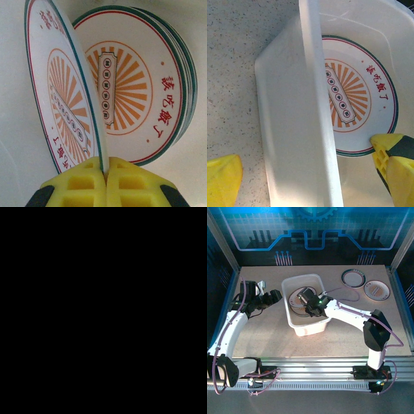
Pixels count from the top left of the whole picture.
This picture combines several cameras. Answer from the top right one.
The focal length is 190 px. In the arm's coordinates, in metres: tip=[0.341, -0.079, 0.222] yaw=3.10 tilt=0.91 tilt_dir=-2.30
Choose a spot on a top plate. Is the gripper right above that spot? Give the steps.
Top plate: at (358, 93)
Spot straight below the gripper: (218, 143)
Offset right in the image ≈ 0.161 m
Offset up in the image ≈ 0.073 m
Image right, in the arm's axes = (cos(yaw), sin(yaw)) = (cos(3.10), sin(3.10)) = (-0.999, 0.042)
Image up, in the arm's axes = (-sin(yaw), cos(yaw)) = (-0.042, -0.999)
Move = offset right · image right + offset up · image up = 0.161 · (-0.999, 0.042) + 0.073 · (-0.042, -0.999) = (-0.164, -0.066) m
Target = tip + move = (0.341, -0.079) + (-0.164, -0.066) = (0.177, -0.145) m
Length of the move = √((-0.164)² + (-0.066)²) = 0.177 m
Lined up (within 0.02 m)? 0.177 ≥ 0.02, so no
